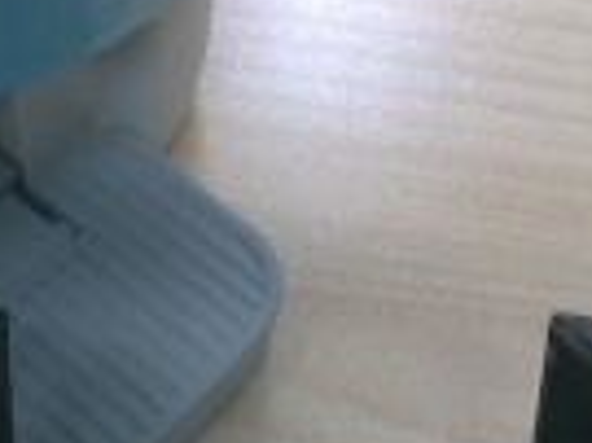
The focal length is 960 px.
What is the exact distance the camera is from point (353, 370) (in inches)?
5.33

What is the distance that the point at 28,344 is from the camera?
10.5 centimetres

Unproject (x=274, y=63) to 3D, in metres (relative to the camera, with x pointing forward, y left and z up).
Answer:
(0.177, 0.005, 0.028)

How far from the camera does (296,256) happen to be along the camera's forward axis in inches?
5.83

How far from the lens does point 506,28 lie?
0.614 feet

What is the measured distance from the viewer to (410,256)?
0.491ft

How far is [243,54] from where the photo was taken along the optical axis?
0.582 ft

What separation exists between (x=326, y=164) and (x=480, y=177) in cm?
2.5

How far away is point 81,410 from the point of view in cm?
9.9

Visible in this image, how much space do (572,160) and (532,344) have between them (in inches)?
1.52

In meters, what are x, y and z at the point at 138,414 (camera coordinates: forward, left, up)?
(0.099, 0.017, -0.021)

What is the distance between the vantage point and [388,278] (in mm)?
146

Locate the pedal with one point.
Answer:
(124, 335)

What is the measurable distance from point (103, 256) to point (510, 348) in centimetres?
6.1
